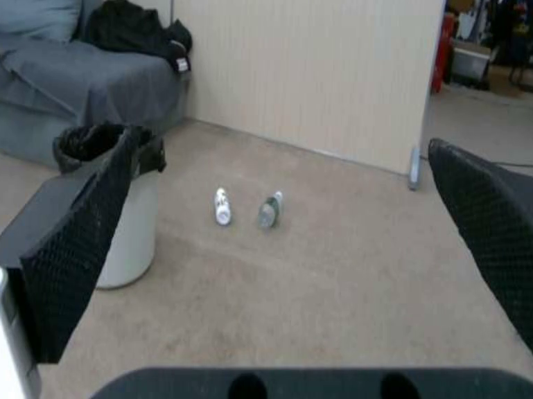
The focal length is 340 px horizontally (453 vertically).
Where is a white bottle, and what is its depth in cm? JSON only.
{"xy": [222, 204], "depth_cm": 112.4}
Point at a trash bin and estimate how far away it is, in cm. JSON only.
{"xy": [78, 145], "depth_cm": 86.3}
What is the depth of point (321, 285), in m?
0.93
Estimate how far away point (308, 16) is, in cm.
164.5
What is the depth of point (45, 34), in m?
1.67
